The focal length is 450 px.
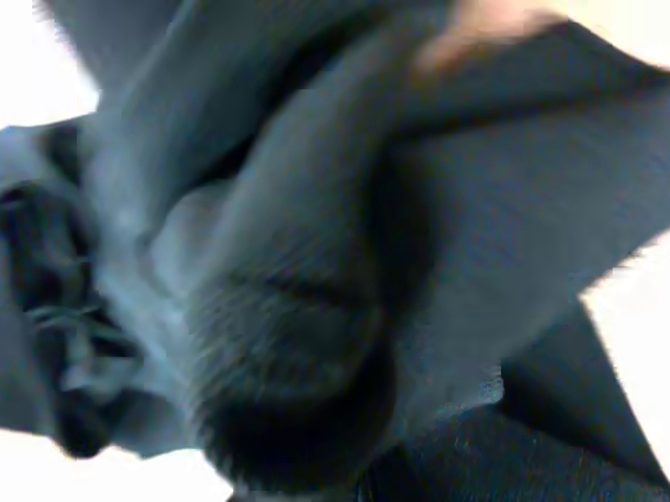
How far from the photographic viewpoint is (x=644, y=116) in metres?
0.072

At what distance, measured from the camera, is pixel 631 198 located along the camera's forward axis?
77 millimetres

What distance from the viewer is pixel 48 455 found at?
0.316m

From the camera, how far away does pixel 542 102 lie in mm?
74

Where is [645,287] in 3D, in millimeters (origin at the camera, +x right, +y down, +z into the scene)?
(100, 12, 143)

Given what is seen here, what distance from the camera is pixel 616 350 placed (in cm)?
15.2

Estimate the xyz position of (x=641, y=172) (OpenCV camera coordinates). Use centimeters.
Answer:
(5.2, -1.3, 7.5)

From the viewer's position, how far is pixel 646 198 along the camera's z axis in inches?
3.04

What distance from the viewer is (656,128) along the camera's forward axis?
0.072m

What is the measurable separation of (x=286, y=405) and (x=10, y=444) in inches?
14.73

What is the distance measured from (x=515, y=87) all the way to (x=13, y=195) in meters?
0.156

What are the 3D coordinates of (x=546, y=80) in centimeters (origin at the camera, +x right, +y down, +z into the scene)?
(3.5, -2.8, 7.3)

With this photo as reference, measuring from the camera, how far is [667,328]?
0.473ft

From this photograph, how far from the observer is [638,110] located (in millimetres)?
72
